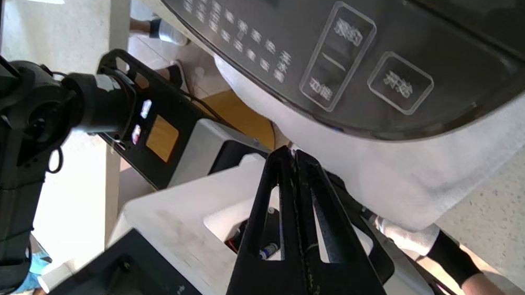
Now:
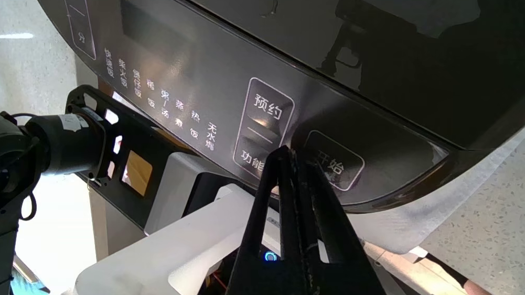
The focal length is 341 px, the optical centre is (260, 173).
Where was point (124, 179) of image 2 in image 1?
[147, 144]
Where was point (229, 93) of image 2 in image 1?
[312, 21]
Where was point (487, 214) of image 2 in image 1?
[506, 193]
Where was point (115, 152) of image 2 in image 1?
[143, 116]
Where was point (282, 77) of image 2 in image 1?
[369, 2]
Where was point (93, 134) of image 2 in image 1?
[124, 96]
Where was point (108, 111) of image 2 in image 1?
[139, 75]
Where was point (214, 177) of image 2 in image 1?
[239, 146]
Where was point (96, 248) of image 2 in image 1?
[106, 216]
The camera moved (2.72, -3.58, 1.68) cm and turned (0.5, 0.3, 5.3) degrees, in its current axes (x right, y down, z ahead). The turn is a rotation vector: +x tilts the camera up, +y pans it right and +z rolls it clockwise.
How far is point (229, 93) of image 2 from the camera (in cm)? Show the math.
Same point in image 1: (312, 21)
Lens distortion: small
Without the rotation = (312, 21) rotated by (-0.5, -0.3, -5.3) degrees = (296, 21)
Shift in y = 21 − 93 = -72 px
Pixels from centre = 21 − 173 = -152 px
Depth = (focal length × move down − pixels from centre × move ahead) ÷ shift = (341 × (-3.58) − (-152) × 1.68) ÷ (-72) = (-1220.78 − (-255.36)) ÷ (-72) = -965.42 ÷ (-72) = 13.4 cm
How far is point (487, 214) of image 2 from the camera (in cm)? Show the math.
Same point in image 1: (506, 193)
Lens distortion: small
Without the rotation = (506, 193) rotated by (-0.5, -0.3, -5.3) degrees = (504, 173)
Shift in y = 173 − 214 = -41 px
Pixels from centre = 173 − 173 = 0 px
Depth = (focal length × move down − pixels from centre × move ahead) ÷ shift = (341 × (-3.58) − 0 × 1.68) ÷ (-41) = (-1220.78 − 0) ÷ (-41) = -1220.78 ÷ (-41) = 29.8 cm
